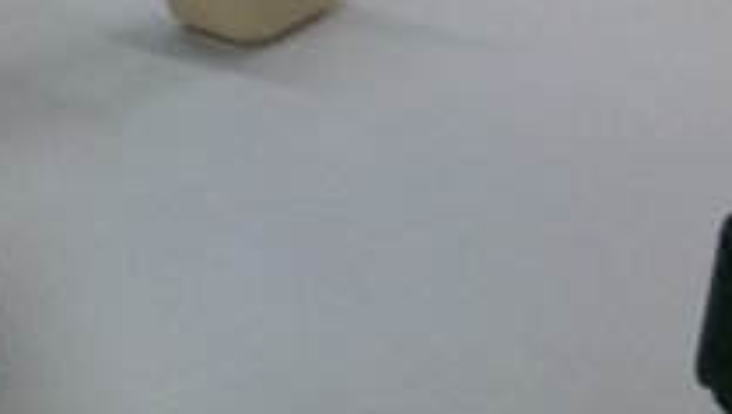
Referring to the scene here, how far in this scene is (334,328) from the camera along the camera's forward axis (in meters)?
0.23

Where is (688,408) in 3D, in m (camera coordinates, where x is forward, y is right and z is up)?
(0.204, 0.081, -0.051)

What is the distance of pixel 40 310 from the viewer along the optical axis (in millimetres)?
252

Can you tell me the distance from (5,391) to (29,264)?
0.06m

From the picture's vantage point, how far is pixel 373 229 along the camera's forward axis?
0.27 m

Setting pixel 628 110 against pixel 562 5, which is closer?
pixel 628 110

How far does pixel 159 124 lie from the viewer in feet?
1.13

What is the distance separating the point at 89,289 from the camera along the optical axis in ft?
0.85

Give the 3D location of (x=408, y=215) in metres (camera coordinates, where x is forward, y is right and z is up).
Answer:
(0.276, 0.014, -0.003)

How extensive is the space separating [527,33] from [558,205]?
0.14 metres

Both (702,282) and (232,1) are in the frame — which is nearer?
(702,282)

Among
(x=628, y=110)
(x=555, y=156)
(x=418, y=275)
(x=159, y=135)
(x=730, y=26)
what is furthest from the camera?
(x=730, y=26)

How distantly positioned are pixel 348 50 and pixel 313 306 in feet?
0.60

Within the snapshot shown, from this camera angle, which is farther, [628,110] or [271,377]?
[628,110]

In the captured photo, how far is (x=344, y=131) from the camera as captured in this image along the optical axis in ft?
1.07

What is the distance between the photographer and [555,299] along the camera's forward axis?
0.783ft

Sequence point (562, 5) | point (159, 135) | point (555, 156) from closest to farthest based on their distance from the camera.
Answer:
1. point (555, 156)
2. point (159, 135)
3. point (562, 5)

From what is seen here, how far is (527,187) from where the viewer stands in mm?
284

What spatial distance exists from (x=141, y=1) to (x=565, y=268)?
345 mm

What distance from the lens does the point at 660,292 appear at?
237 millimetres

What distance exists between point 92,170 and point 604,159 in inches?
8.16

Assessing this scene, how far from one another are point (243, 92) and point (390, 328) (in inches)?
6.74

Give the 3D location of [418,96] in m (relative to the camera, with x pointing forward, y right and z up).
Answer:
(0.344, 0.022, 0.049)
